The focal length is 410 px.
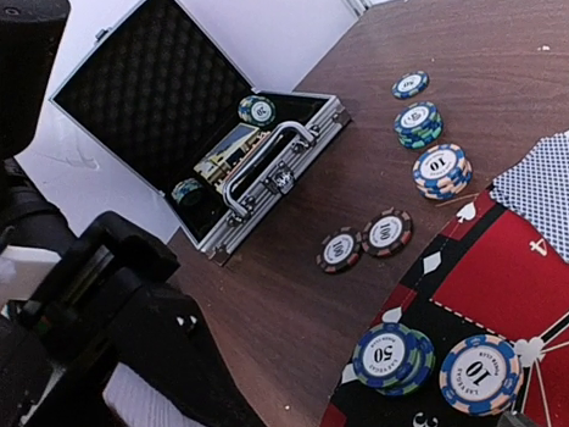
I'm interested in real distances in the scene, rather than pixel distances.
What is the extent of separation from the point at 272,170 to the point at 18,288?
11.98 inches

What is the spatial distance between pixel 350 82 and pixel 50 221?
411 mm

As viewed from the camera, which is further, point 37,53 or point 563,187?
point 563,187

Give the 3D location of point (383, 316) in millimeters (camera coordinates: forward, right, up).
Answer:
(244, 60, -63)

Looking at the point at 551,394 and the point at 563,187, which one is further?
the point at 563,187

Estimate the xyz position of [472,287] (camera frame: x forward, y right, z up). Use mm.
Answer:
(215, 106, -42)

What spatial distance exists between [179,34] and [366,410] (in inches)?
19.03

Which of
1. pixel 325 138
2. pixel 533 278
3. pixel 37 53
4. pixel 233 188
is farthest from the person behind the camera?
pixel 325 138

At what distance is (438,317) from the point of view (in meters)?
0.218

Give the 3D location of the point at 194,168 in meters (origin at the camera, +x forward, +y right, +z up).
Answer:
(0.547, -0.121, 0.060)

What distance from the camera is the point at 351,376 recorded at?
23.0 cm

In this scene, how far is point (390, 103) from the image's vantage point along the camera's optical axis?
39.7cm

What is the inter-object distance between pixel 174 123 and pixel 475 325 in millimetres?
462

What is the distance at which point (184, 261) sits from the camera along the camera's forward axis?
0.464 m

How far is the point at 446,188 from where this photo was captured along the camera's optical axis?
267 millimetres

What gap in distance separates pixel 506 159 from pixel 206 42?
0.417m

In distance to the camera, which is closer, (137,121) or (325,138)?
(325,138)

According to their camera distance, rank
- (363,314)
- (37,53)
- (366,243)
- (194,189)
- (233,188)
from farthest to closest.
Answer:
(194,189) → (233,188) → (366,243) → (363,314) → (37,53)

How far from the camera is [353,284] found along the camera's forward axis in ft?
0.922

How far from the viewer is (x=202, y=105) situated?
0.553 metres

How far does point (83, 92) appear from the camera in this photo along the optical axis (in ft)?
1.519

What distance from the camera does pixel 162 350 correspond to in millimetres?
118

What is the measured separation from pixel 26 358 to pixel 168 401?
0.175 ft
